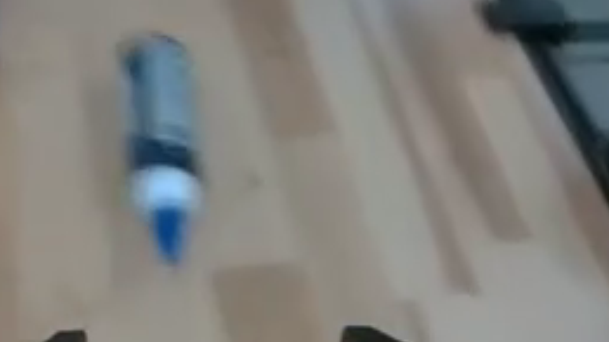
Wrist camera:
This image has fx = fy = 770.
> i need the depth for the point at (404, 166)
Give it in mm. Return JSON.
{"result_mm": 437}
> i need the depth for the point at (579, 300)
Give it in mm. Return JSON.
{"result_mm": 416}
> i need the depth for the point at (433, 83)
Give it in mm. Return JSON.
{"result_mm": 482}
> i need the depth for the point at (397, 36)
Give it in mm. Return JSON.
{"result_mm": 498}
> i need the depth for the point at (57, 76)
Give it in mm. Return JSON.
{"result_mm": 405}
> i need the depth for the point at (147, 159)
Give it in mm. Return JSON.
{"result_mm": 356}
